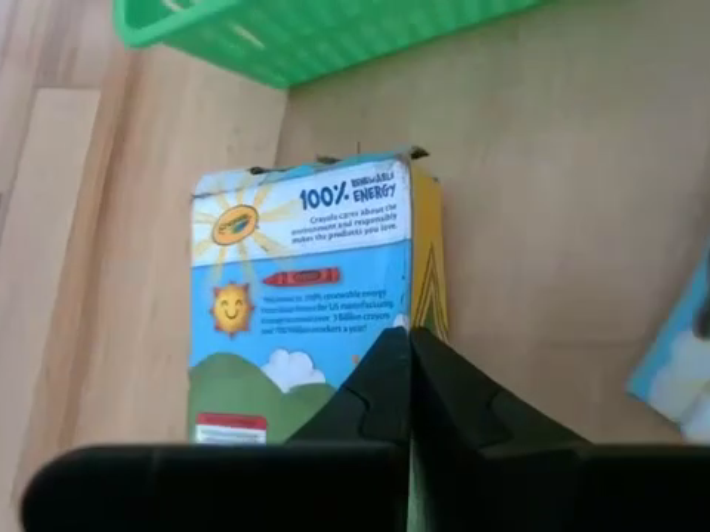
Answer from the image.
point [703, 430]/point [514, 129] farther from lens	Point [514, 129]
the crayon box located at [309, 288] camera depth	12.0 centimeters
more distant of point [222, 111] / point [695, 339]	Point [222, 111]
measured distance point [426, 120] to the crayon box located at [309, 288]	6.7 centimeters
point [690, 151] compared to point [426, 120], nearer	Point [690, 151]
